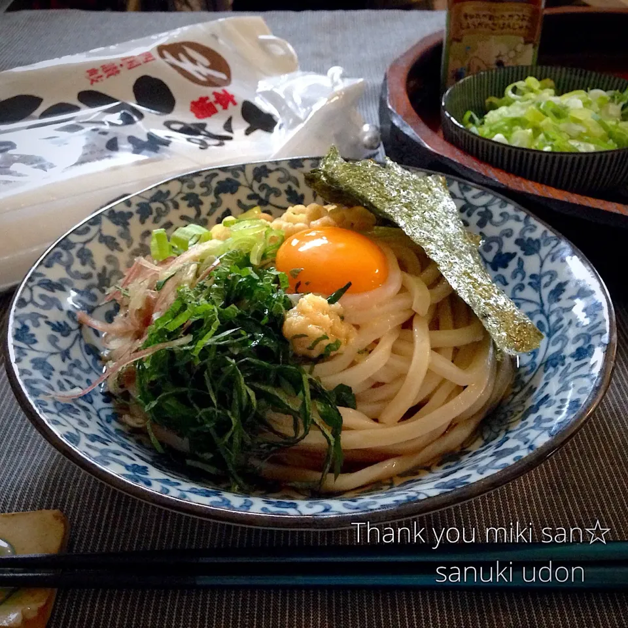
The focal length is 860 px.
Please determine whether the bowl rim at 331,517 is closer to the camera than pixel 276,350. True or false? true
Measure pixel 405,301 to the bowl rim at 331,517, straight line. Answer in millimeters. 123
distance camera pixel 479,535
Answer in millimeters. 338
Estimate, in the real 3D scene, the distance from pixel 512,367 to pixel 479,535. Answer in millimeters. 82
